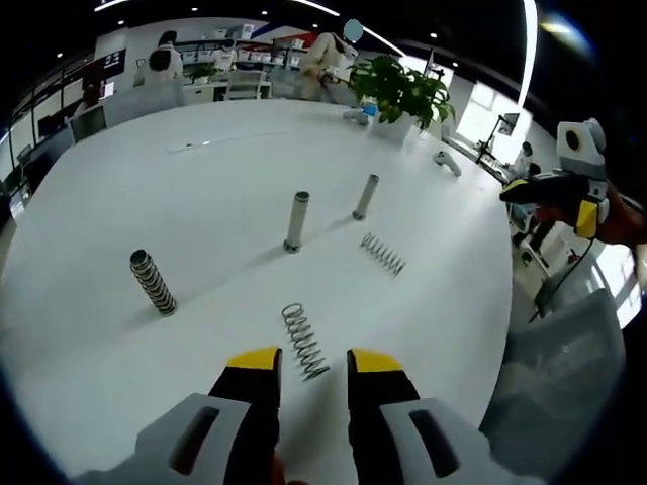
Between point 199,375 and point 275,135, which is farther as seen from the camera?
point 275,135

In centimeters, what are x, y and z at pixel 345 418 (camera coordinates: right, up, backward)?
(1.7, -10.9, -10.7)

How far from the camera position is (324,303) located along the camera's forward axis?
0.17 metres

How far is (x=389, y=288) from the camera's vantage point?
0.632 feet

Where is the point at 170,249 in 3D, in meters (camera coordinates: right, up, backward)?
(-0.139, 0.003, -0.166)

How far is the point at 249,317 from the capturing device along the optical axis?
0.474 feet

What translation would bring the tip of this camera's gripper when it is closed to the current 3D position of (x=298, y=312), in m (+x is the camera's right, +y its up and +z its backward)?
(-0.018, 0.013, -0.041)

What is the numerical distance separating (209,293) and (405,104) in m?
0.76

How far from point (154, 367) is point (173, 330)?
33 mm

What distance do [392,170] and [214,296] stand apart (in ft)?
1.42

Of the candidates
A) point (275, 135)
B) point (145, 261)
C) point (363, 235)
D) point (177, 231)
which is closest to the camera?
point (145, 261)

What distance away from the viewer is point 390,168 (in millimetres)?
435

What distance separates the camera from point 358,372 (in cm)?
8.4

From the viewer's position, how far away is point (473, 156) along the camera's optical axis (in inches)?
89.96

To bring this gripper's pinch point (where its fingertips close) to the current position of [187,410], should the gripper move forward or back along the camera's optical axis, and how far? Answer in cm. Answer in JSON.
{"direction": "back", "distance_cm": 7.1}

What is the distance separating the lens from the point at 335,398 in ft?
0.38

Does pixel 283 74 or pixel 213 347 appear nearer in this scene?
pixel 213 347

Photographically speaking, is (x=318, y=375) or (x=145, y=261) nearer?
(x=145, y=261)

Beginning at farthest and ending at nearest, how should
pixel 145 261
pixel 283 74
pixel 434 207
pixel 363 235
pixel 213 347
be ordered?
pixel 283 74 > pixel 434 207 > pixel 363 235 > pixel 213 347 > pixel 145 261

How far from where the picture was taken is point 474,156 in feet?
7.46

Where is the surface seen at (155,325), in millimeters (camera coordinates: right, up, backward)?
(-120, -55, -116)

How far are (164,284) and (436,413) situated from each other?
16.3 cm

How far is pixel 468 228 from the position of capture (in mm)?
337

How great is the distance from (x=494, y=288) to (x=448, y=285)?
0.371 ft

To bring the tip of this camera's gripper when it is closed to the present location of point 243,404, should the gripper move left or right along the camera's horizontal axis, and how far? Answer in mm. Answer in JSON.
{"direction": "left", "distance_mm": 30}

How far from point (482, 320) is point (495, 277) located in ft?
0.39

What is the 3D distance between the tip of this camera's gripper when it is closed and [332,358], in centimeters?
2.7
